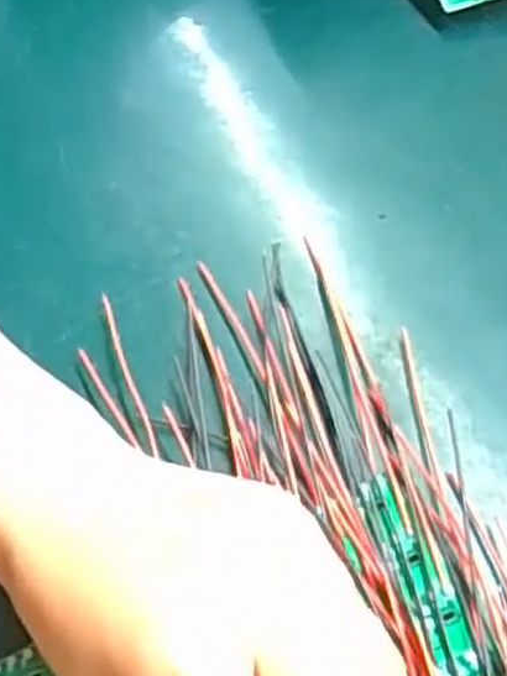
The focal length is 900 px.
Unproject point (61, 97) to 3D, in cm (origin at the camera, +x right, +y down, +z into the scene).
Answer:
(-9.3, -11.6, 42.7)

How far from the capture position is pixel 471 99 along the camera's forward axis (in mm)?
409

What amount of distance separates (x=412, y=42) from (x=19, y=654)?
0.320m

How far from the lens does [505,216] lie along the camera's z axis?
1.217 ft

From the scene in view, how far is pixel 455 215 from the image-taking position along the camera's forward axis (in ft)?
1.223

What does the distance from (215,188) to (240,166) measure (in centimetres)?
1.6

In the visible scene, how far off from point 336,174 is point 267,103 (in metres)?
0.056

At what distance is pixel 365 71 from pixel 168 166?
106 millimetres

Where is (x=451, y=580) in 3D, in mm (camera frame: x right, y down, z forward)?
(62, 75, 286)

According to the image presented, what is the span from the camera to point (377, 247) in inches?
14.39

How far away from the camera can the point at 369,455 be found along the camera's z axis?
31.3 cm

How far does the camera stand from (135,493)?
0.780 feet

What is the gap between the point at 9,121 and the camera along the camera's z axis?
0.417 metres

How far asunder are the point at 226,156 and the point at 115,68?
8.7 centimetres

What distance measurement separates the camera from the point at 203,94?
418 millimetres

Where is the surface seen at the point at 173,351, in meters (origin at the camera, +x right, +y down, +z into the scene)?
(-0.030, 0.005, 0.342)

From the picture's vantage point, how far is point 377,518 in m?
0.298
